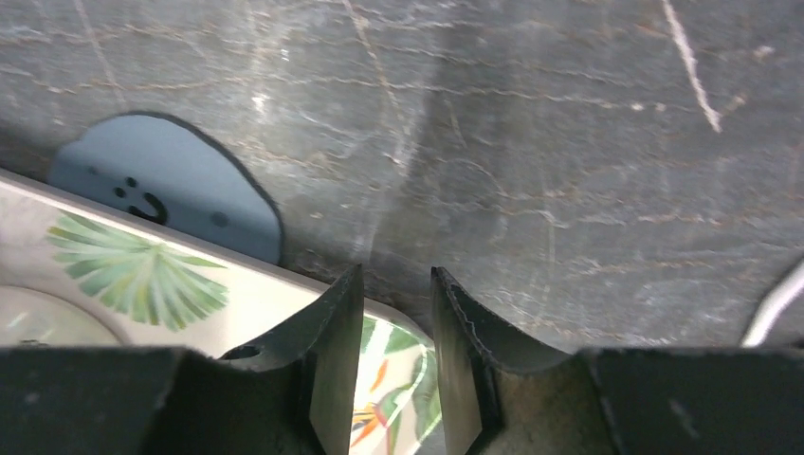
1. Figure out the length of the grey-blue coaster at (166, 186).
74 millimetres
